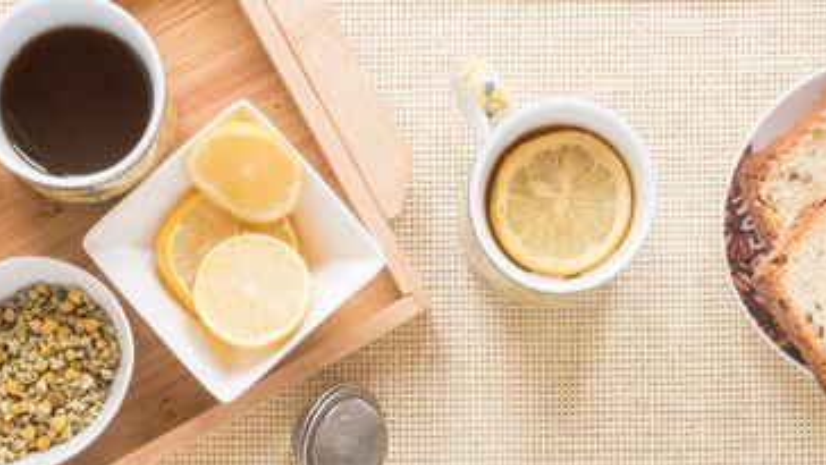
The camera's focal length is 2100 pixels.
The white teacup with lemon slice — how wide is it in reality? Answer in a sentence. It's about 8.2 centimetres across.
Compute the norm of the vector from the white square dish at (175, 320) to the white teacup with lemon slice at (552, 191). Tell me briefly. About 16.5 centimetres apart.
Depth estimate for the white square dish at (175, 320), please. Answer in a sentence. It's about 85.9 centimetres away.
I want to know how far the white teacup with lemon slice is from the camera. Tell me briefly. 87.3 centimetres or so.
